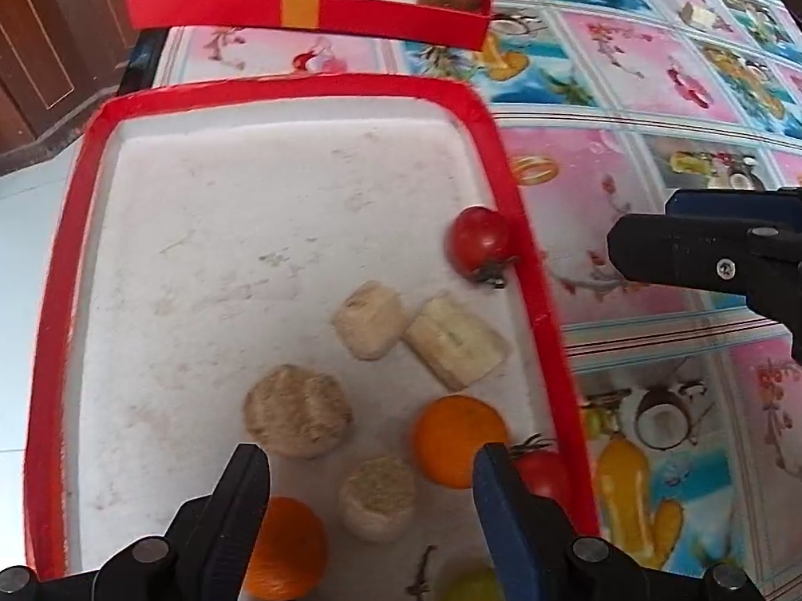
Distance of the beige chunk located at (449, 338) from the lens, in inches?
Approximately 7.1 in.

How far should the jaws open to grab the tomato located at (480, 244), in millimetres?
Approximately 31 mm.

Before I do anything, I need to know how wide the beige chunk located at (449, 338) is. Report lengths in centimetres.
Approximately 3.4 cm.

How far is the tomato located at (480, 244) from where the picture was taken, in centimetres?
Approximately 20.1 cm.

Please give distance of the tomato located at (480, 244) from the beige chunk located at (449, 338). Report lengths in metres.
Approximately 0.047 m.

